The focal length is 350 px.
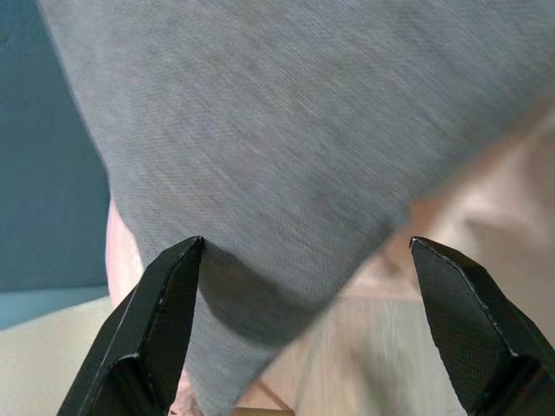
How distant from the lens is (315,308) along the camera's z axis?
0.373ft

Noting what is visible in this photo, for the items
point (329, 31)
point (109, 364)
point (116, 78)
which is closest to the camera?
point (109, 364)

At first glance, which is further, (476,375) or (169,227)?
(169,227)

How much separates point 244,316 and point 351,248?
39mm

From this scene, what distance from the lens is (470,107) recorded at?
0.284ft

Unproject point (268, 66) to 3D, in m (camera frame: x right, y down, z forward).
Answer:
(-0.003, -0.038, 0.096)

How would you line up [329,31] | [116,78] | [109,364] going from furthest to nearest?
[116,78]
[329,31]
[109,364]

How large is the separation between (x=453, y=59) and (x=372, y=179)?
0.112 feet

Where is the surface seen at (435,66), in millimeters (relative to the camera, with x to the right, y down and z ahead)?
(38, -33, 84)

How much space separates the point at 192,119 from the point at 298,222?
0.045 meters

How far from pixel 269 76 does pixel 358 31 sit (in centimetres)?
2.6

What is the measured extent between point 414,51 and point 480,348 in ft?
0.229

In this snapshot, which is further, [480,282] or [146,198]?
[146,198]

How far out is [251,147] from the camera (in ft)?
0.332

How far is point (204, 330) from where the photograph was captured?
112mm

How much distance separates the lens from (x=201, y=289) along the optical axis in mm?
106

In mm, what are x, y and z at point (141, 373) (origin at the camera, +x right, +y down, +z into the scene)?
(-27, 34, 69)

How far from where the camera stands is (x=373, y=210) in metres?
0.095

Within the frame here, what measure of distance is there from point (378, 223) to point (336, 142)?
2.6cm

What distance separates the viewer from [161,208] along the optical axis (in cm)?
11.5

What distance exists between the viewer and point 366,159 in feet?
0.294

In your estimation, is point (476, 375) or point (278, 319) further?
point (278, 319)

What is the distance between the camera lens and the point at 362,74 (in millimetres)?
88
